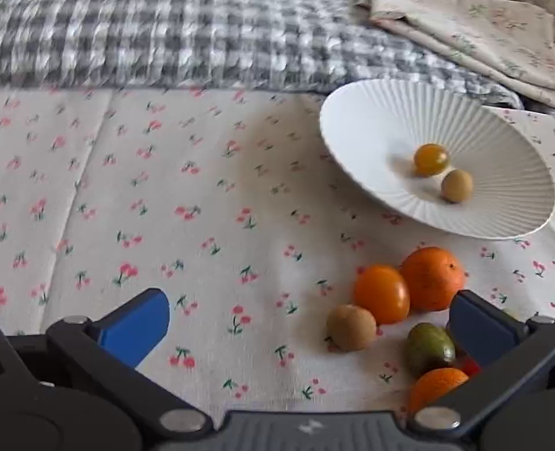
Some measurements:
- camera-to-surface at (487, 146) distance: 37.8 cm
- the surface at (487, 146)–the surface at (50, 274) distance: 38.5 cm
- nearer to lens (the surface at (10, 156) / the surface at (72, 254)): the surface at (72, 254)
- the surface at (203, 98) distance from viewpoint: 40.5 cm
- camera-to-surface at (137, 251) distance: 27.6 cm
